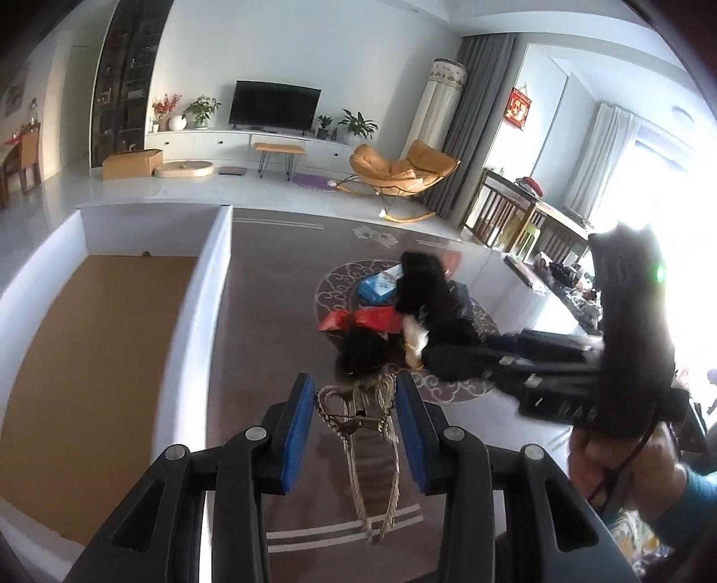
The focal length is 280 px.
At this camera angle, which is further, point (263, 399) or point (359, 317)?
point (359, 317)

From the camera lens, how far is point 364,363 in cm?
32.8

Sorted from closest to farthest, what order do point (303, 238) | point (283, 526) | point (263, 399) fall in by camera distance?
point (283, 526) → point (263, 399) → point (303, 238)

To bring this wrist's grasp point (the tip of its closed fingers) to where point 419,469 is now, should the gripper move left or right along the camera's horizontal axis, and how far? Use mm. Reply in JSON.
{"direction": "right", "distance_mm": 21}

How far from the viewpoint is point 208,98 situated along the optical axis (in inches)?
71.29

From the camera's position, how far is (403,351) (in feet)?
1.16

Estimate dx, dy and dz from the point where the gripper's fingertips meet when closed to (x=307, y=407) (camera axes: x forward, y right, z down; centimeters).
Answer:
(-3.3, -1.6, 0.2)

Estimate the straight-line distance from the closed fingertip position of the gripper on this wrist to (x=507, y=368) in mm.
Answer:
124

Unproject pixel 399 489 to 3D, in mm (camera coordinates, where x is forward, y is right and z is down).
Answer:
(236, 50, 186)

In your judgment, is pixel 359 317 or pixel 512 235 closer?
pixel 359 317

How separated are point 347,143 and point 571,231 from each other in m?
2.67

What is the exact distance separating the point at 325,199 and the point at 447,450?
2.30 m

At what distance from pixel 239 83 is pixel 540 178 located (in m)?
3.31

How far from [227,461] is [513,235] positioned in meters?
2.56

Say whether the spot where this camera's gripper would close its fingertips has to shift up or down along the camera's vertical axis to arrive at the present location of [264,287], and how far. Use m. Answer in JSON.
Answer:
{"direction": "up", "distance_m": 0.067}

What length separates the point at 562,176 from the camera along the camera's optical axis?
230.3cm

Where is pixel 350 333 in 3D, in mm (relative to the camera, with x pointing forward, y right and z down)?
(352, -2, 33)

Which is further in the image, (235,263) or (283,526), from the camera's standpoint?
(235,263)

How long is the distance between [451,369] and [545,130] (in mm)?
3313

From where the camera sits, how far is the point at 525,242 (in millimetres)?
2097

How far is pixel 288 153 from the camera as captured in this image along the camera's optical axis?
231.4 centimetres

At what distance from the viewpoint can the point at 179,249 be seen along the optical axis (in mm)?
386

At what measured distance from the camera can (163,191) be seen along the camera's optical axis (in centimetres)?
167.0

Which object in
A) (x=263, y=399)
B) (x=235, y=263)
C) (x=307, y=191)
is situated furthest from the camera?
(x=307, y=191)

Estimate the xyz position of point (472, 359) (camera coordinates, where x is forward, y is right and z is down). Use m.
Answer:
(0.194, 0.093, 0.039)

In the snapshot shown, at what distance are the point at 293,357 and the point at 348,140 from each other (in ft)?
9.34

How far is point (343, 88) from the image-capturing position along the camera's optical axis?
2.13 meters
